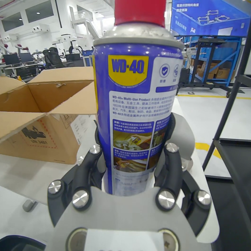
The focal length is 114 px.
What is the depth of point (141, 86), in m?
0.063
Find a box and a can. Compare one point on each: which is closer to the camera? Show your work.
Box: pixel (35, 114), depth ≈ 20.5 cm
Can: pixel (134, 100), depth ≈ 6.7 cm
Depths: 6.7 < 20.5
Answer: can
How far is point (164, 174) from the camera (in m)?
0.076
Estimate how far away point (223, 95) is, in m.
2.187
